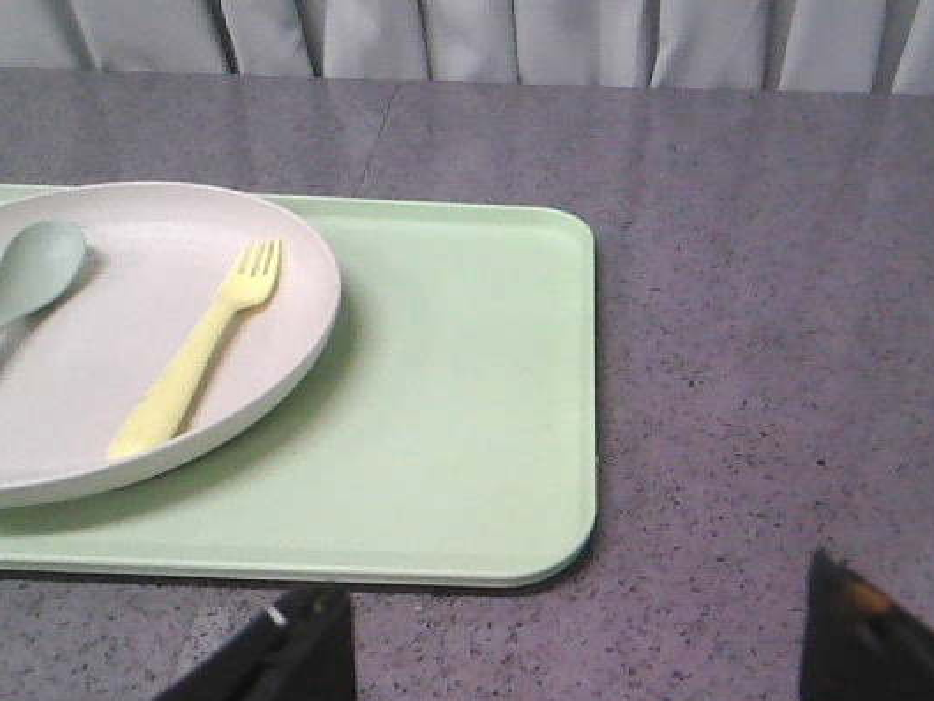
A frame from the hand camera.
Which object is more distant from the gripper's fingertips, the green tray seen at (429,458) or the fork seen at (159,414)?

fork

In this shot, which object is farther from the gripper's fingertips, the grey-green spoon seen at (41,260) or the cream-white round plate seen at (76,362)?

grey-green spoon

